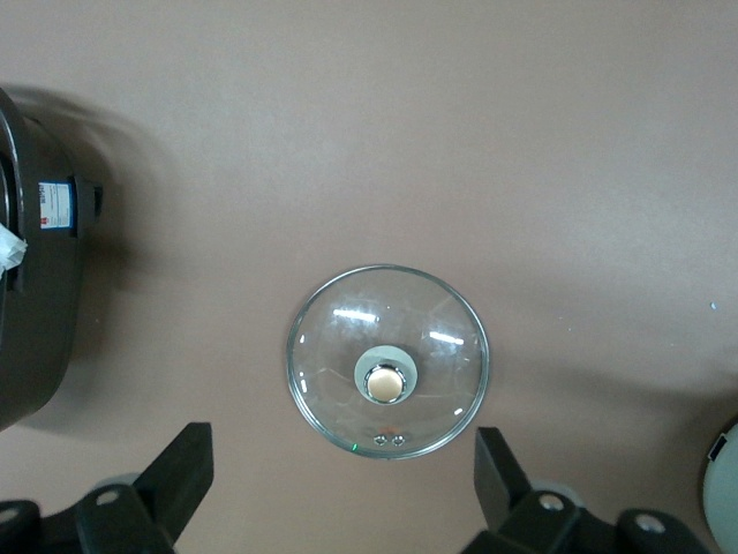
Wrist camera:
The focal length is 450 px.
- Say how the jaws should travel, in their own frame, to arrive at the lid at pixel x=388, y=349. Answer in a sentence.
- The fingertips will meet the lid at pixel x=388, y=349 after a gripper-frame move of 2.7 cm right, 4.4 cm down and 34.0 cm forward.
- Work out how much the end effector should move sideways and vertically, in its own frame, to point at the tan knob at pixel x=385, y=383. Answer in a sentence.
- Aligning the claw with the tan knob at pixel x=385, y=383 in the end effector's frame takes 2.4 cm right and 7.5 cm down.
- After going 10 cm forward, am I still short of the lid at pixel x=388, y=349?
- Yes.
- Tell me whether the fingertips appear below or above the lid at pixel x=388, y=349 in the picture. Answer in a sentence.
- The fingertips appear below the lid at pixel x=388, y=349 in the picture.
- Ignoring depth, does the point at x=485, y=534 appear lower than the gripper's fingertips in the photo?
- Yes.
